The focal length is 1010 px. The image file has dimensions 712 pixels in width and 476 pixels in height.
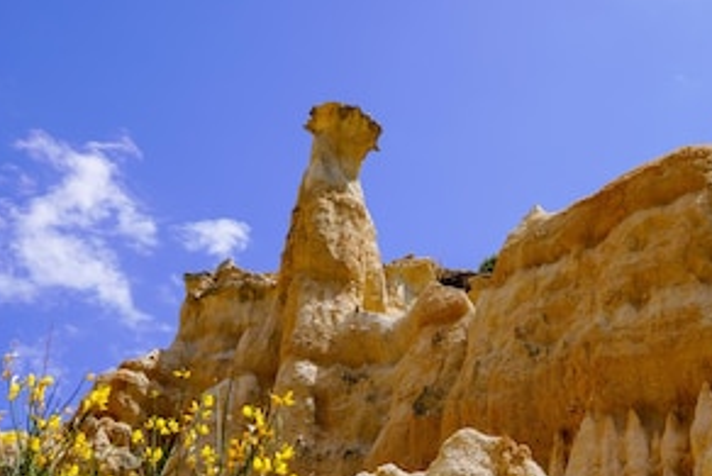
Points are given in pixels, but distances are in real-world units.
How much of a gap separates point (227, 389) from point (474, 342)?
11944mm

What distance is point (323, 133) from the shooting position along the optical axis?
4316 centimetres

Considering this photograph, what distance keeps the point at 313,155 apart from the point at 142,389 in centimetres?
1182

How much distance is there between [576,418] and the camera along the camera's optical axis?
2542cm

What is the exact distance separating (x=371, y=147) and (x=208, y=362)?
1147 centimetres

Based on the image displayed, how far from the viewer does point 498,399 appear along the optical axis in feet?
88.0

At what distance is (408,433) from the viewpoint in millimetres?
29427

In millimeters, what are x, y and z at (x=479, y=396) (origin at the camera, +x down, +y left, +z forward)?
(4358, -3376, 27315)

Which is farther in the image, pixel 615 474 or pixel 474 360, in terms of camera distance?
pixel 474 360

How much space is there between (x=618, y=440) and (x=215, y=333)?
25.1 m

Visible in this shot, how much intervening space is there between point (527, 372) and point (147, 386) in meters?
20.7

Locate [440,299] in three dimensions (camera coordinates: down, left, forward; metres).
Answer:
(2.05, -2.83, 33.67)

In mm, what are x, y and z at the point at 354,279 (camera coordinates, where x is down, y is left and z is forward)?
(1630, 1, 39297)

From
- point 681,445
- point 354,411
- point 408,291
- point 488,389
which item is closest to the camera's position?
point 681,445

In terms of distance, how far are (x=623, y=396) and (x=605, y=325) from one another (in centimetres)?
198

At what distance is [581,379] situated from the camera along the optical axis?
25.4m

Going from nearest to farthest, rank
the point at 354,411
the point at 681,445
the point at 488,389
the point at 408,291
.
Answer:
the point at 681,445 < the point at 488,389 < the point at 354,411 < the point at 408,291

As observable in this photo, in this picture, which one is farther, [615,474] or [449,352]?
[449,352]

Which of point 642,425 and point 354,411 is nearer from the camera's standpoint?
point 642,425

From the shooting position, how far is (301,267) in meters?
39.1

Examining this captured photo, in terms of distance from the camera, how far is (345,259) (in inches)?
1550

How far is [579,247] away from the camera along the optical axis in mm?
28662

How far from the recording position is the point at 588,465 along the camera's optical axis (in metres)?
23.4
